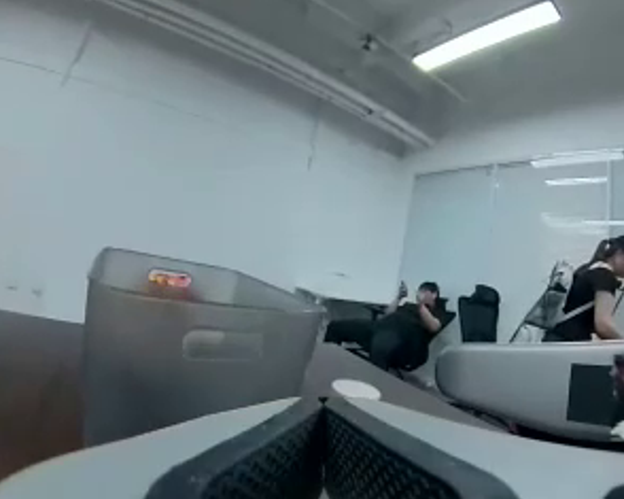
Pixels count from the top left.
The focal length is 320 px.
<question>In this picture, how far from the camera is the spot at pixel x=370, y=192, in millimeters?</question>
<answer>Approximately 3833 mm.</answer>
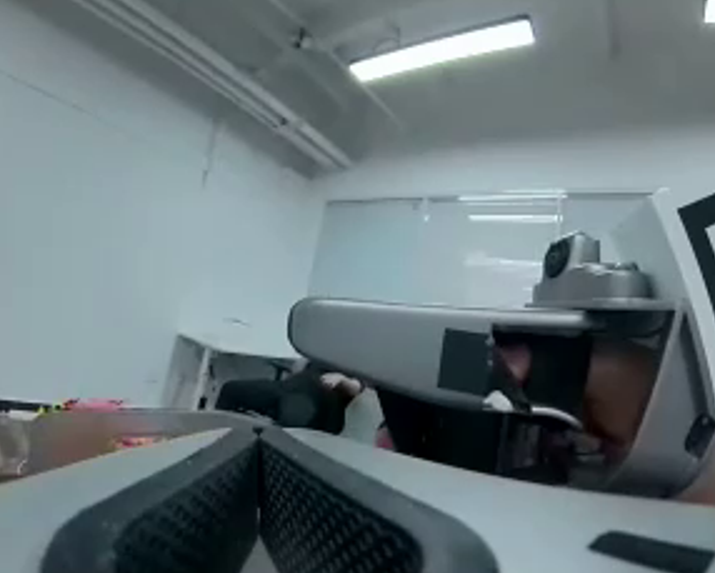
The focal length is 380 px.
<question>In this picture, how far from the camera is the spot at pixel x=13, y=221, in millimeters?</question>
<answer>Approximately 1676 mm.</answer>
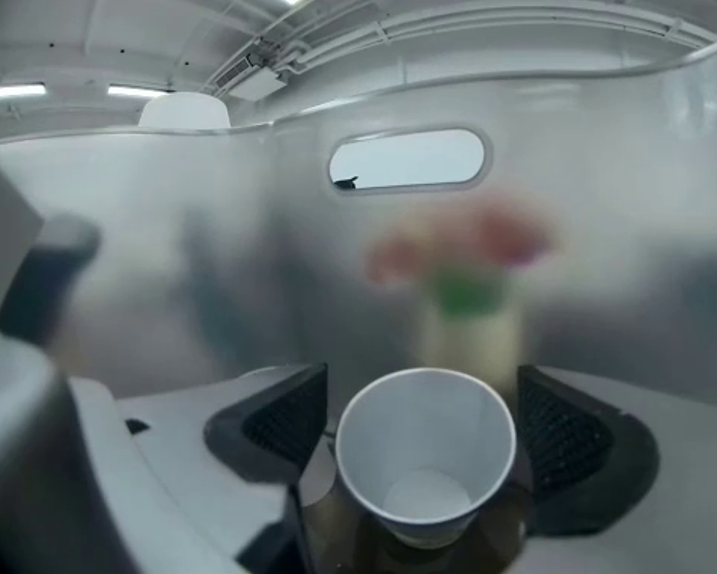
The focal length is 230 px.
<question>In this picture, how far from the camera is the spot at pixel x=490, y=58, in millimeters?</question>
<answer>Approximately 1362 mm.</answer>
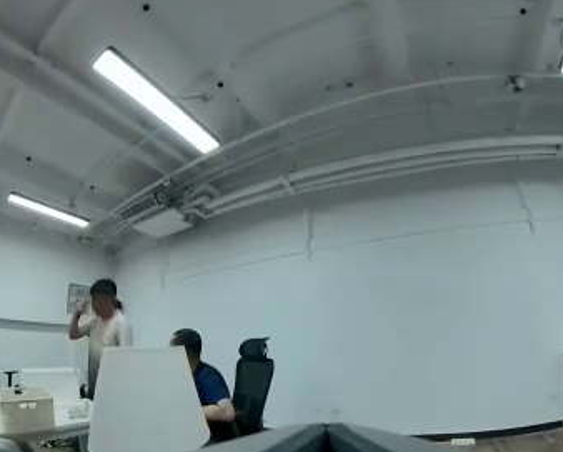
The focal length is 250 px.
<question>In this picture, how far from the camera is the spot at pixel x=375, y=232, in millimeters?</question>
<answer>Approximately 2664 mm.</answer>
